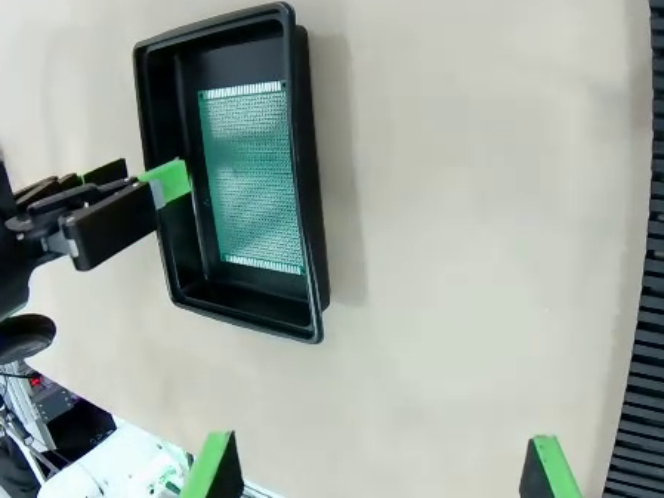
Q1. Which one is closer to the lens, pixel [224, 228] or pixel [122, 223], in this image?
A1. The closer one is pixel [122, 223].

Q2. Give the depth of pixel [482, 15] relative to the camera.
A2. 21.9 cm from the camera.

Q3. What's the camera's distance to pixel [79, 436]?
A3. Around 223.3 cm.

Q4. Pixel [122, 223] and pixel [123, 55]: distance?
A4. Approximately 18.4 cm.

